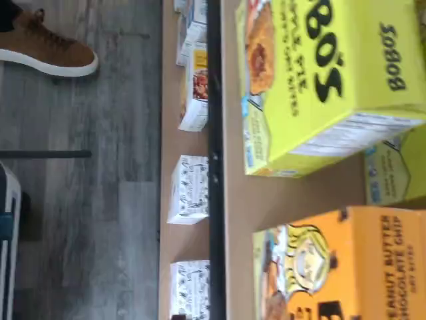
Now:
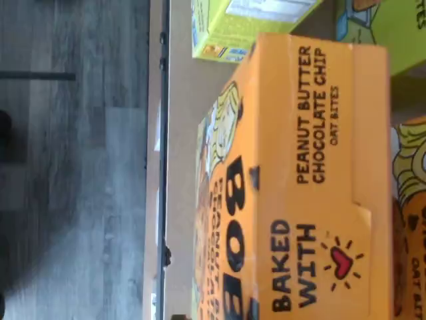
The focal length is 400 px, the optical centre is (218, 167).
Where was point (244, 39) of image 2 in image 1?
[297, 166]
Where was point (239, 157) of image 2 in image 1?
[337, 301]
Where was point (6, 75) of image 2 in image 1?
[24, 154]
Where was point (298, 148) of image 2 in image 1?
[387, 296]
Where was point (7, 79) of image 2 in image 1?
[25, 158]
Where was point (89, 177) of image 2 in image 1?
[102, 252]
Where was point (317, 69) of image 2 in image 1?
[395, 233]
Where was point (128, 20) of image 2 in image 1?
[141, 100]
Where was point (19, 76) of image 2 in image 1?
[37, 155]
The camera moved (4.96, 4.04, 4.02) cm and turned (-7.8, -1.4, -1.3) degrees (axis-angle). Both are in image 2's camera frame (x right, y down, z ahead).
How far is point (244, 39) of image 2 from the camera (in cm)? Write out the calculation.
In image 1: (297, 166)
Lens distortion: small
With the camera's turn undone = (297, 166) rotated by (7.8, 1.4, 1.3) degrees = (309, 113)
Parallax in y = 113 - 39 = 74 px
Pixels from centre = 113 - 167 = -54 px
Depth = (focal length * move down - pixels from centre * move ahead) / parallax = (400 * 4.04 - (-54) * 4.02) / 74 = (1616 - (-217.08)) / 74 = 1833.08 / 74 = 24.8 cm
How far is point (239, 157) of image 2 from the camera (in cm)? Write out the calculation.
In image 1: (337, 301)
Lens distortion: small
With the camera's turn undone = (337, 301) rotated by (7.8, 1.4, 1.3) degrees = (341, 246)
Parallax in x = 341 - 239 = 102 px
Pixels from centre = 341 - 218 = 123 px
Depth = (focal length * move right - pixels from centre * move ahead) / parallax = (400 * 4.96 - 123 * 4.02) / 102 = (1984 - 494.46) / 102 = 1489.54 / 102 = 14.6 cm
